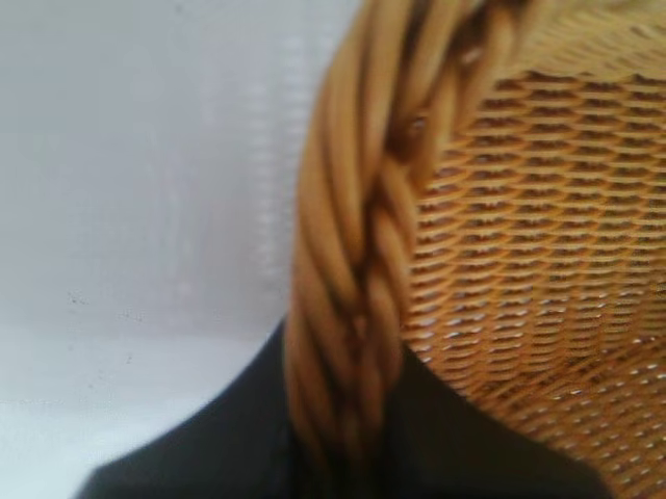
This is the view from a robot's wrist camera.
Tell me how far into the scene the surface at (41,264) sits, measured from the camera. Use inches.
Maybe 6.7 in.
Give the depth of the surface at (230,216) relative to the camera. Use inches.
The surface at (230,216) sits about 7.3 in away.
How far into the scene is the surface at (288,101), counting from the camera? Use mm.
Around 178 mm.
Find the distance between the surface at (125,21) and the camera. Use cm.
The depth is 15.4 cm.
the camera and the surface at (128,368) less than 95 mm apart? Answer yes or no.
no
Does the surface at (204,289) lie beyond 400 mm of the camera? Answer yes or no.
no
